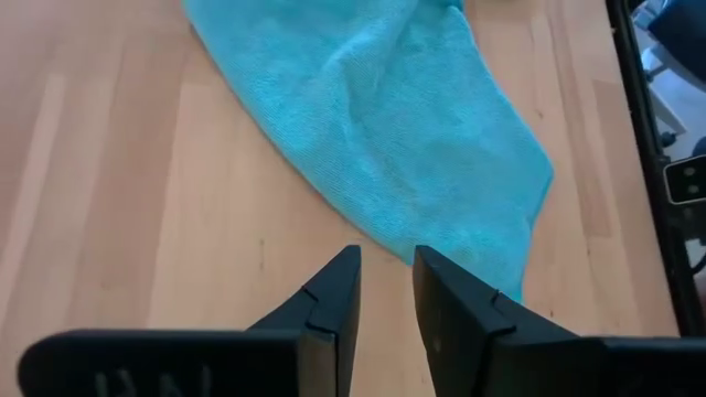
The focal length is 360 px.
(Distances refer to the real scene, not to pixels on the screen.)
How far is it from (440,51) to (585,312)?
0.284 metres

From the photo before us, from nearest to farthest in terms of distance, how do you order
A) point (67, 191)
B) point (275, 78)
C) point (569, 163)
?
point (67, 191) → point (275, 78) → point (569, 163)

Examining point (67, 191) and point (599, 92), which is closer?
point (67, 191)

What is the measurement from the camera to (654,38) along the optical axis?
1027 millimetres

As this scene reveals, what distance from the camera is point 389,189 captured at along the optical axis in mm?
307

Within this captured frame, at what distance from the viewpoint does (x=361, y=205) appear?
0.977 ft

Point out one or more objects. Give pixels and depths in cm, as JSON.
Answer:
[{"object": "teal towel", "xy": [375, 122], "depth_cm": 32.2}]

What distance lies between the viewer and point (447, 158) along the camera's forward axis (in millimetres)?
329

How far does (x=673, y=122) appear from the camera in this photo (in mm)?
1433

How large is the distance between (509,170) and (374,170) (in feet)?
0.439

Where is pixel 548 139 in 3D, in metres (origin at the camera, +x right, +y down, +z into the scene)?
(0.199, -0.065, 0.367)

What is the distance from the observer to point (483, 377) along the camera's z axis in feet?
0.204

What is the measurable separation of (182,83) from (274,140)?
0.296 feet

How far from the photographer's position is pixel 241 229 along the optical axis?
275mm

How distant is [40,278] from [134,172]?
0.091 metres

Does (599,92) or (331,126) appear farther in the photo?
(599,92)

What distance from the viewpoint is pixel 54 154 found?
25.8cm

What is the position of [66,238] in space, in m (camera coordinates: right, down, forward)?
(-0.202, 0.025, 0.247)
